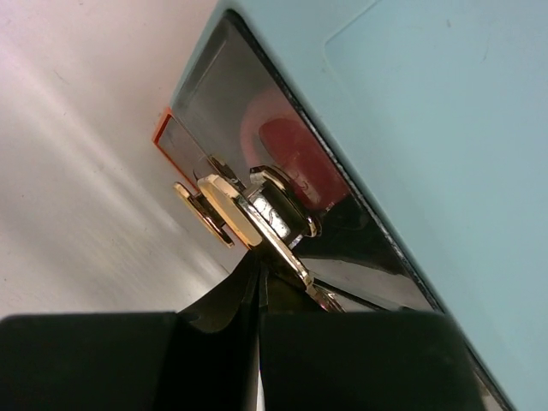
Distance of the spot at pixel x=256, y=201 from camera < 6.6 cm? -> no
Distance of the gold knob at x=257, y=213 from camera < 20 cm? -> yes
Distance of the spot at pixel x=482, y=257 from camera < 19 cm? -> yes
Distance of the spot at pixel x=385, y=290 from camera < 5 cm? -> no
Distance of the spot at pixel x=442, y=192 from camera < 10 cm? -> yes
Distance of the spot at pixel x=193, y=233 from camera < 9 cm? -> no
